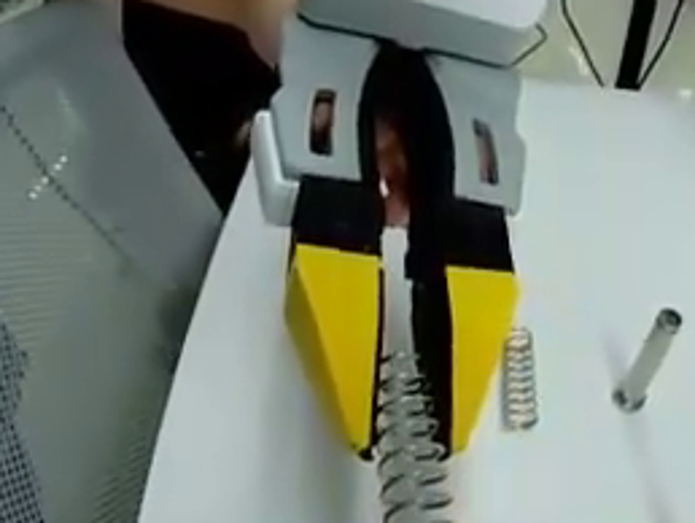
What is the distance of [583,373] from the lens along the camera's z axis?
258mm

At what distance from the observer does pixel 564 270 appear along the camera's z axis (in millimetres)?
317

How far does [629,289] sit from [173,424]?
0.840ft

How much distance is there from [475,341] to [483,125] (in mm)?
69

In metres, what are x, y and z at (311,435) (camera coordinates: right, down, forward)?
(-0.017, 0.075, 0.239)

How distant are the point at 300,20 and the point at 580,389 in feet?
0.665

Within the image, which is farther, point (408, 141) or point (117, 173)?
point (117, 173)

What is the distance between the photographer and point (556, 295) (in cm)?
30.2

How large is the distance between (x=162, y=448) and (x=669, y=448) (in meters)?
0.228

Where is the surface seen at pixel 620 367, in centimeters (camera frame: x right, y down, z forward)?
(13.6, 5.3, 25.9)

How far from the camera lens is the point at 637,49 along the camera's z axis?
2.375 ft

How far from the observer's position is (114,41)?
295 mm

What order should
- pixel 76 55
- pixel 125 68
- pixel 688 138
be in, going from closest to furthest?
pixel 76 55 → pixel 125 68 → pixel 688 138

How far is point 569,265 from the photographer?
320 mm

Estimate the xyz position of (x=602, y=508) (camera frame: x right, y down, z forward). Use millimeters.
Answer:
(103, 101, 202)

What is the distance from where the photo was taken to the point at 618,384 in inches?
9.90

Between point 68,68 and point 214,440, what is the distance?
0.203 m

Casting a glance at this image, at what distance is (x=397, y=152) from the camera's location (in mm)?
193

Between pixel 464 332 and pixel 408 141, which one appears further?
pixel 408 141

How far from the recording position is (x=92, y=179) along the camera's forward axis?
0.280 m

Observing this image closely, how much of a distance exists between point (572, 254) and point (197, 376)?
8.90 inches

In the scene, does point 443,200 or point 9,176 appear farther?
point 9,176

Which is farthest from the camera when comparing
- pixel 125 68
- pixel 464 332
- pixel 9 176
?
pixel 125 68
